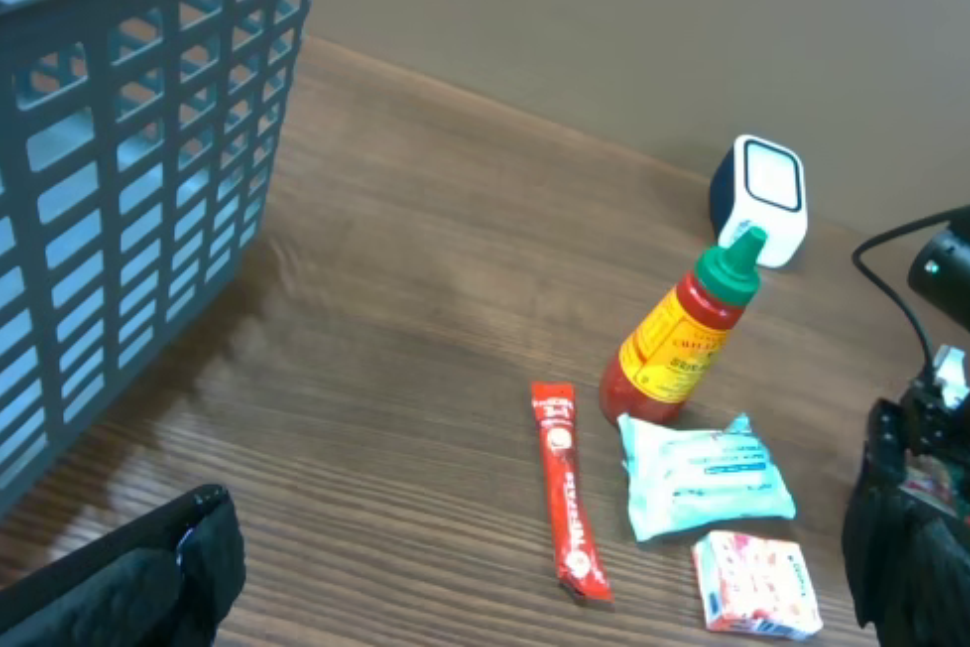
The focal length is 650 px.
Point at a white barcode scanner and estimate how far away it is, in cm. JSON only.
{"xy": [756, 187], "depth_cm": 68.4}
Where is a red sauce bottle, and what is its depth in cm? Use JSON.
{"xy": [667, 352], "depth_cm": 43.1}
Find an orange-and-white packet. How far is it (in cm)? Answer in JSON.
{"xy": [752, 568], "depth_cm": 40.7}
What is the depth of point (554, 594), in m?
0.378
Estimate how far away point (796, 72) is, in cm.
71.9
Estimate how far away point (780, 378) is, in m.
0.588
